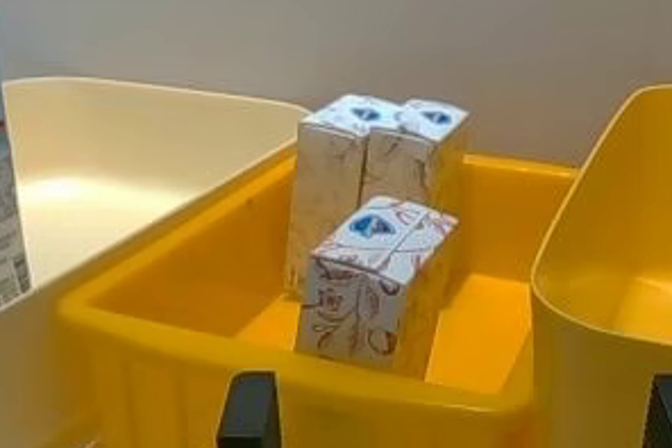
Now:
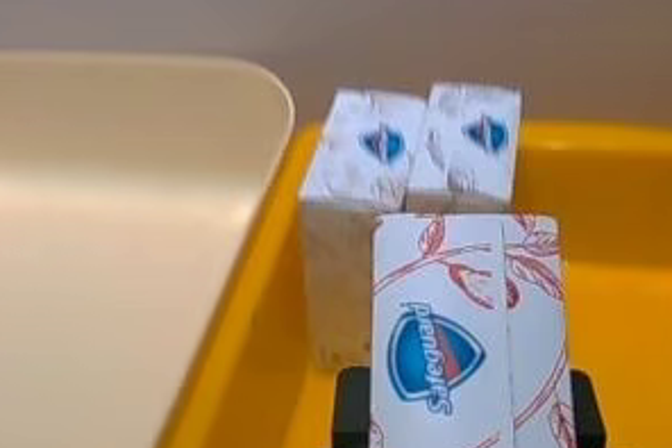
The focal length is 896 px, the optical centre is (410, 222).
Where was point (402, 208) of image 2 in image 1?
[367, 137]
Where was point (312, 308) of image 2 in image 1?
[291, 226]
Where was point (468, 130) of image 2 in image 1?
[424, 113]
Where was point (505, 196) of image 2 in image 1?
[435, 142]
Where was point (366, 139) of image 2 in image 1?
[355, 110]
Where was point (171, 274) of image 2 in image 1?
hidden
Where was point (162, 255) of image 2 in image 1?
hidden
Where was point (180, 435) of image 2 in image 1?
[176, 228]
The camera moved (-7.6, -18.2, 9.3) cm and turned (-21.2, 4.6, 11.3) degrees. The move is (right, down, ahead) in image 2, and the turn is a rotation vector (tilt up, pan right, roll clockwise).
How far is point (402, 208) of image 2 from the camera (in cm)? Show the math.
Match in image 1: (367, 137)
Lens distortion: small
With the camera's turn undone = (367, 137) rotated by (21.2, -4.6, -11.3) degrees = (232, -207)
Disparity in y = -207 − 208 = -415 px
Pixels from centre = -207 − 222 = -429 px
Depth = (focal length × move down − pixels from centre × move ahead) ÷ disparity = (896 × (-18.2) − (-429) × 9.3) ÷ (-415) = (-16307.2 − (-3989.7)) ÷ (-415) = -12317.5 ÷ (-415) = 29.7 cm
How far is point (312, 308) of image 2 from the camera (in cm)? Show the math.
Match in image 1: (291, 226)
Lens distortion: small
With the camera's turn undone = (291, 226) rotated by (21.2, -4.6, -11.3) degrees = (175, -87)
Disparity in y = -87 − 308 = -395 px
Pixels from centre = -87 − 222 = -309 px
Depth = (focal length × move down − pixels from centre × move ahead) ÷ disparity = (896 × (-18.2) − (-309) × 9.3) ÷ (-395) = (-16307.2 − (-2873.7)) ÷ (-395) = -13433.5 ÷ (-395) = 34.0 cm
